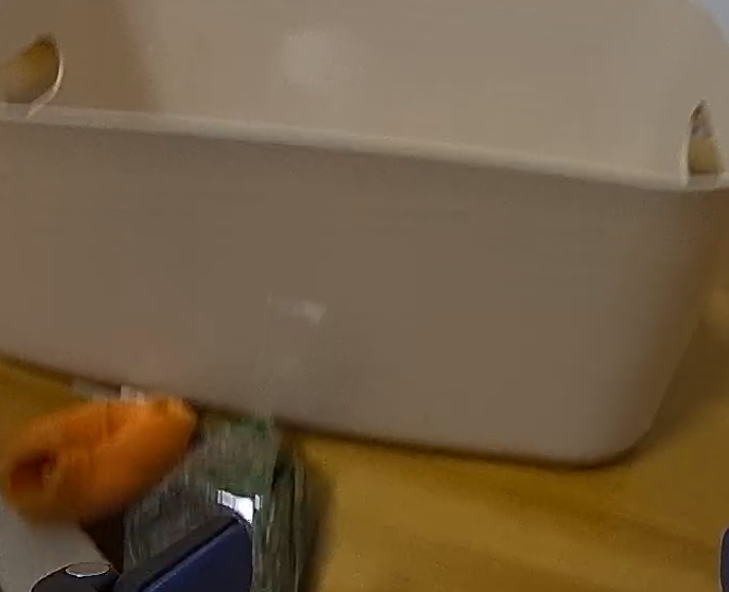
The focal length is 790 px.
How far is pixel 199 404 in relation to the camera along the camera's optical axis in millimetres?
264

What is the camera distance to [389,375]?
0.228 metres

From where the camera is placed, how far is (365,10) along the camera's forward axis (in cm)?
35.9

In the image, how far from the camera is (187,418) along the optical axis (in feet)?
0.777

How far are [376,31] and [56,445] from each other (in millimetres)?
242

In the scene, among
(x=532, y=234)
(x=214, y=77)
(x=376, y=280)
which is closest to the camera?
(x=532, y=234)

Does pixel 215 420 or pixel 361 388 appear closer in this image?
pixel 361 388

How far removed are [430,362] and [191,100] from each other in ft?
0.813

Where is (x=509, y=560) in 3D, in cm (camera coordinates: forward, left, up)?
(22.5, -4.2, -8.0)

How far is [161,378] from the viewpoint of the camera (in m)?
0.258

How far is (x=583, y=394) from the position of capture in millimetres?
218

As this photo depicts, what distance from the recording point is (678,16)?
0.303 metres

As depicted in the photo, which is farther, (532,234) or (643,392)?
(643,392)

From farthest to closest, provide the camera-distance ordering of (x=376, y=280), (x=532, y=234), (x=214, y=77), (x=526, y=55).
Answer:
(x=214, y=77)
(x=526, y=55)
(x=376, y=280)
(x=532, y=234)

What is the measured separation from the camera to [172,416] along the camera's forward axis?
0.769 feet

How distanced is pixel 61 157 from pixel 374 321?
3.82 inches

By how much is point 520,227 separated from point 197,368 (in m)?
0.117

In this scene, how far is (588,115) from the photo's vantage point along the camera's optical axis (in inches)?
13.91

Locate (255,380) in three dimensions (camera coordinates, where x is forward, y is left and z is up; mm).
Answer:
(244, 34, -26)

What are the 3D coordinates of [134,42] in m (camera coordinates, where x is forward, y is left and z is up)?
(0.384, 0.122, 0.130)

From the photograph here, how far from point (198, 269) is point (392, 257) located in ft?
0.185

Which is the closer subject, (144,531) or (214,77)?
(144,531)

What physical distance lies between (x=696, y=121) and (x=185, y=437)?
22.0 centimetres
